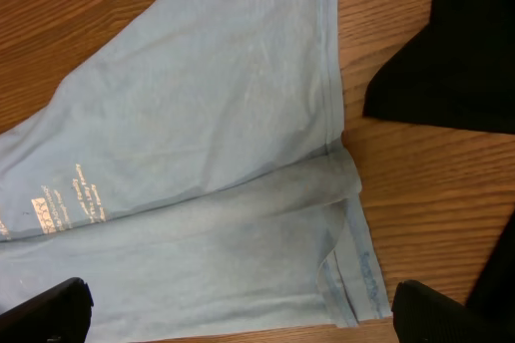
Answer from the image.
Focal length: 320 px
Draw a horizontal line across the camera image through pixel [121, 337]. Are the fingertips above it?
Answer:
Yes.
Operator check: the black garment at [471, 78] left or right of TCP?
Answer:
Right.
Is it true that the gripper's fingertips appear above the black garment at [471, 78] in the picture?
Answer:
No.
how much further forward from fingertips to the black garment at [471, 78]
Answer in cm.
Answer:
Roughly 16.6 centimeters.
